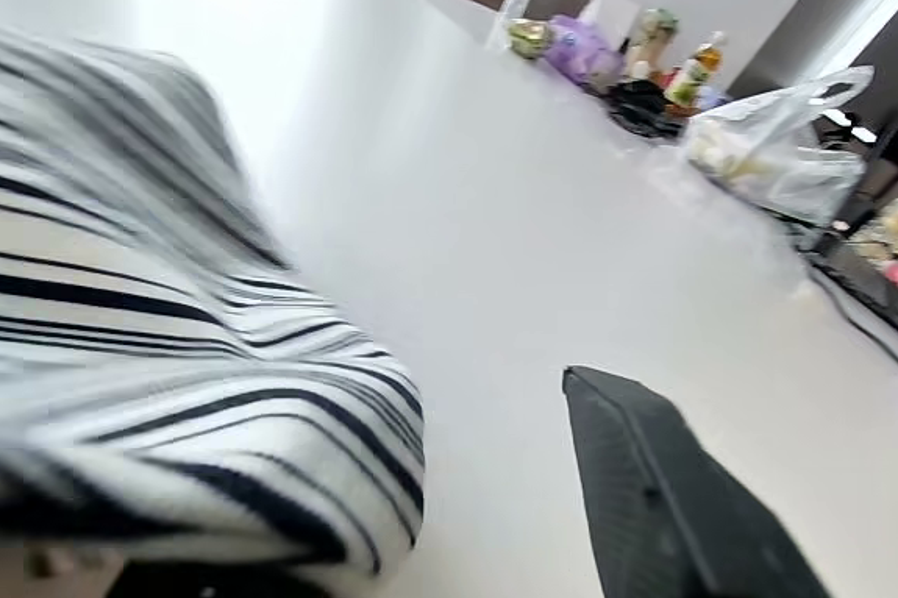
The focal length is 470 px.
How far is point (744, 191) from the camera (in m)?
0.76
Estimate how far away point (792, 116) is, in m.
0.71
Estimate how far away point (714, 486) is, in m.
0.06
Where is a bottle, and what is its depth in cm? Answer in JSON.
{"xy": [689, 80], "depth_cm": 98.1}
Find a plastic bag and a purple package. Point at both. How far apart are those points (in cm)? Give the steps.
Plastic bag: pixel (751, 144), depth: about 73.6 cm
Purple package: pixel (583, 56), depth: about 77.6 cm
Gap in the image plane: about 29.8 cm
Depth gap = 77.6 - 73.6 = 4.0 cm
Total distance = sqrt(gap in the image plane^2 + depth gap^2) = sqrt(29.8^2 + 4.0^2) = 30.1 cm
